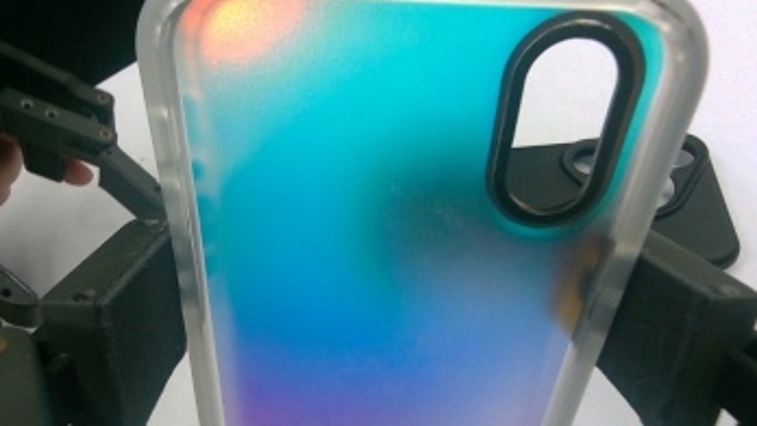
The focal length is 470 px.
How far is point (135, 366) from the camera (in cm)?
7.4
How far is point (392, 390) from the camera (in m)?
0.094
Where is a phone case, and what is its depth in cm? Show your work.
Pixel: (401, 296)
Endpoints: (175, 243), (640, 243)
Span in pixels = 640 - 175 = 465 px
Physical span ≈ 7.8 cm
Distance = focal length × physical span / span in pixels = 470 × 7.8 / 465 = 7.9 cm
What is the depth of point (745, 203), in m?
0.214
